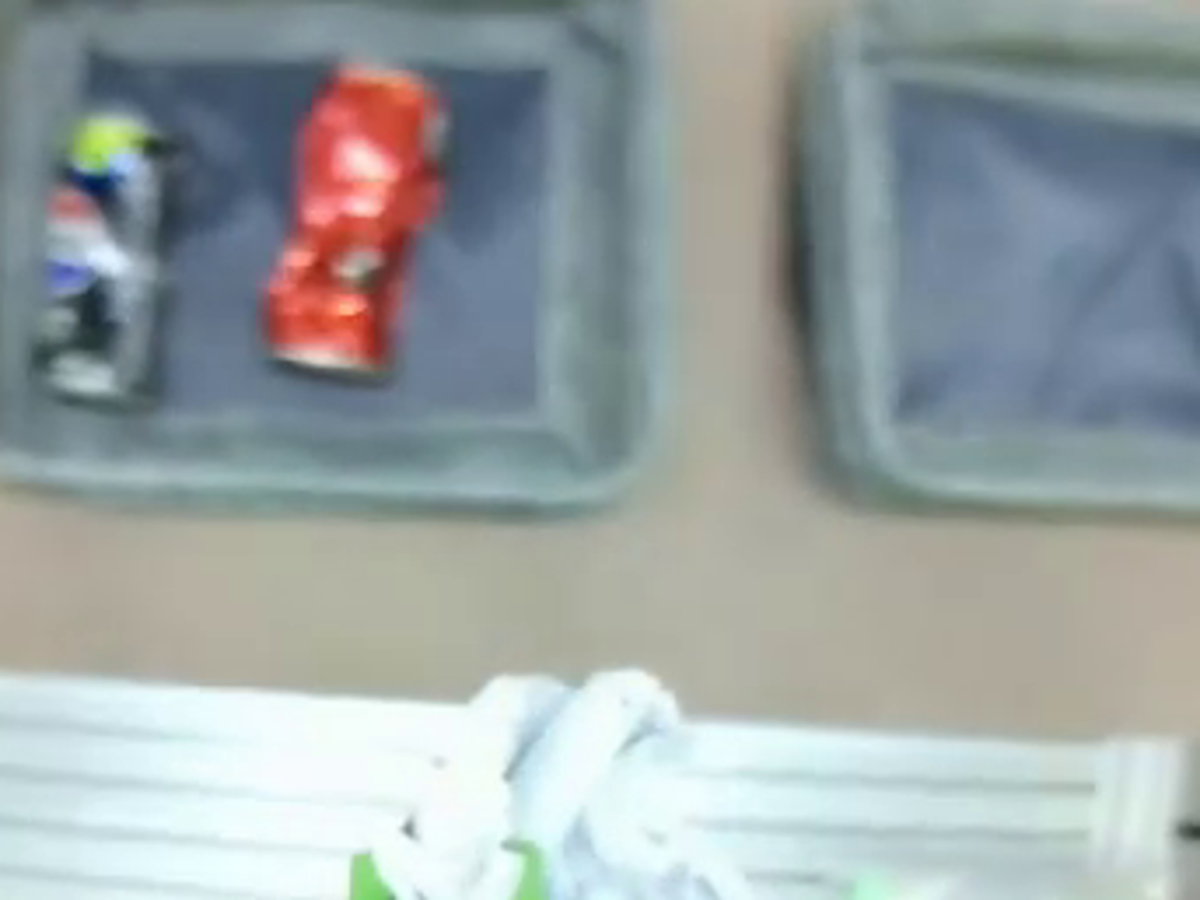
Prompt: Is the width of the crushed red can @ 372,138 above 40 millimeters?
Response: yes

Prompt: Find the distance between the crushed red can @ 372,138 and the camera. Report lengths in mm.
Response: 493 millimeters

